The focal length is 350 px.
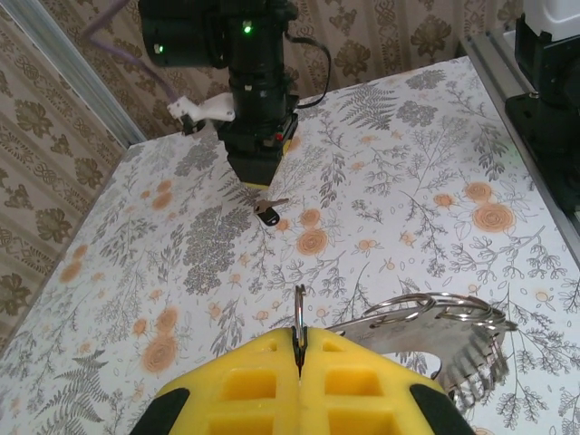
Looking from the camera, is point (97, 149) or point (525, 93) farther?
point (97, 149)

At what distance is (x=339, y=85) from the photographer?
2.314 feet

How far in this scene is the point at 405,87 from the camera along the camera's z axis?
58.3 cm

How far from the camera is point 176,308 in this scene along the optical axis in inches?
17.35

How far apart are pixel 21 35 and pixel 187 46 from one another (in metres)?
0.54

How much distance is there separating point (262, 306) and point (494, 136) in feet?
1.18

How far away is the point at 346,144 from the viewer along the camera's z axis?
537mm

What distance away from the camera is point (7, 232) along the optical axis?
22.08 inches

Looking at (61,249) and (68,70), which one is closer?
(61,249)

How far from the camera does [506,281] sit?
12.88 inches

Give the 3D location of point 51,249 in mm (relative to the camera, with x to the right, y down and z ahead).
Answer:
(-432, 56, 624)

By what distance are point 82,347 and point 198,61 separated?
0.38m

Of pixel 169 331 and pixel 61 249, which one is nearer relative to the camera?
pixel 169 331

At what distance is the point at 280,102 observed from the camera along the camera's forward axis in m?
0.36

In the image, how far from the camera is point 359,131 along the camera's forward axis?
0.55 meters

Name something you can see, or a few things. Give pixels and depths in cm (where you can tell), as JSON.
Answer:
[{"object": "keyring", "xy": [299, 308]}, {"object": "black-tagged key", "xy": [268, 215], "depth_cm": 49.0}, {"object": "floral table", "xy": [408, 181], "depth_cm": 44.7}]

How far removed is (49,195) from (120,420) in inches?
17.98

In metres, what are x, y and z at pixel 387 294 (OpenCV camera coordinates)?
(0.096, 0.077, 0.359)
